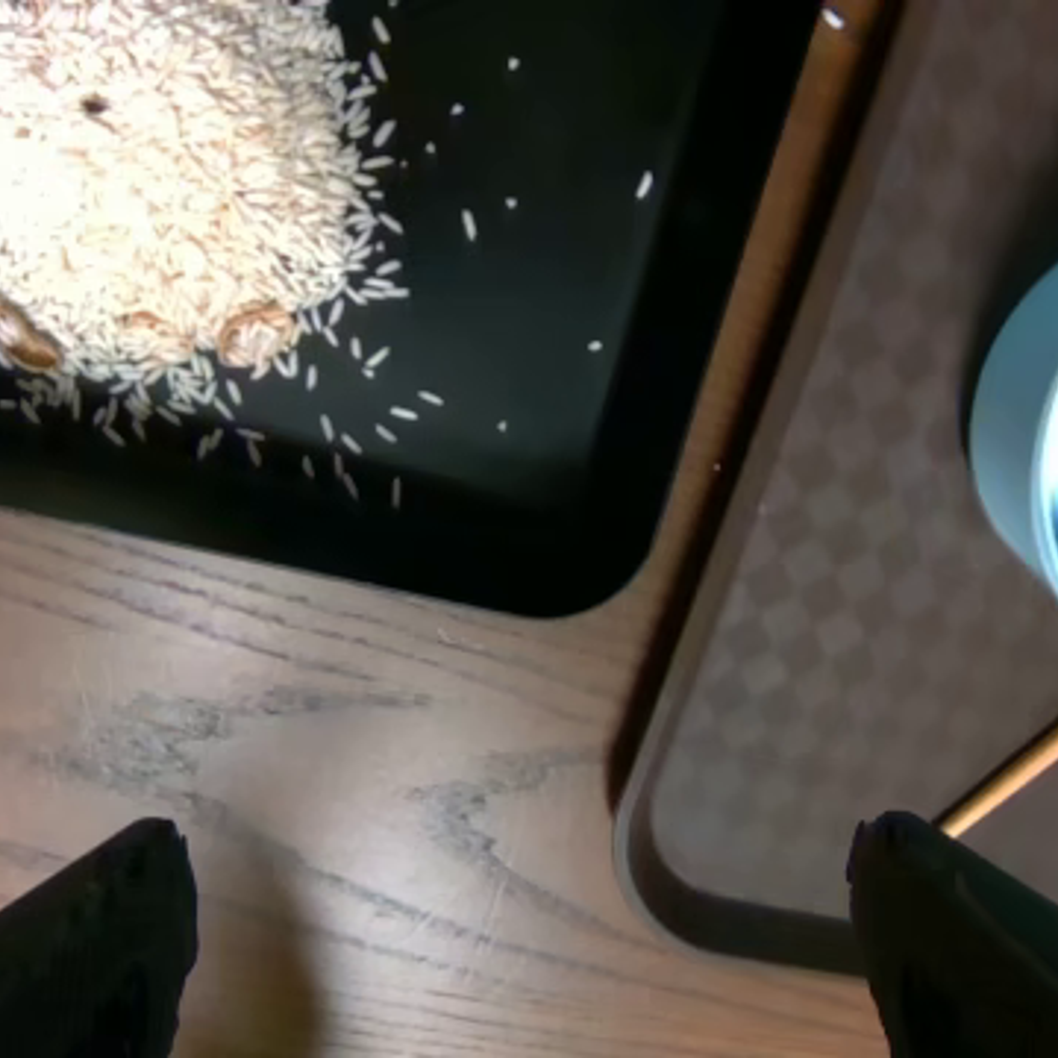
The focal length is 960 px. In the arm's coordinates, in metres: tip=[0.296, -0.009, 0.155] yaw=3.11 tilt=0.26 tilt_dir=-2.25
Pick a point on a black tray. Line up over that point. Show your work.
Black tray: at (648, 86)
Spot straight below the gripper: (415, 508)
Gap right in the image: about 0.057 m
Gap up in the image: about 0.104 m
Image right, in the arm's axes = (cos(yaw), sin(yaw)) = (cos(3.11), sin(3.11)) = (-1.000, 0.032)
Image up, in the arm's axes = (-sin(yaw), cos(yaw)) = (-0.032, -1.000)
Move = gap right * image right + gap up * image up = 0.057 * (-1.000, 0.032) + 0.104 * (-0.032, -1.000) = (-0.060, -0.102) m
New position = tip + move = (0.296, -0.009) + (-0.060, -0.102) = (0.236, -0.111) m
Distance to move = sqrt((-0.060)^2 + (-0.102)^2) = 0.118 m
Lined up already (within 0.02 m)? 0.118 >= 0.02, so no
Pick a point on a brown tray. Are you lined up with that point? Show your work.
Brown tray: at (883, 659)
Spot straight below the gripper: (415, 508)
Gap right in the image: about 0.138 m
Gap up in the image: about -0.050 m
Image right, in the arm's axes = (cos(yaw), sin(yaw)) = (cos(3.11), sin(3.11)) = (-1.000, 0.032)
Image up, in the arm's axes = (-sin(yaw), cos(yaw)) = (-0.032, -1.000)
Move = gap right * image right + gap up * image up = 0.138 * (-1.000, 0.032) + (-0.050) * (-0.032, -1.000) = (-0.136, 0.054) m
New position = tip + move = (0.296, -0.009) + (-0.136, 0.054) = (0.160, 0.045) m
Distance to move = sqrt((-0.136)^2 + 0.054^2) = 0.146 m
Lined up (within 0.02 m)? 0.146 >= 0.02, so no
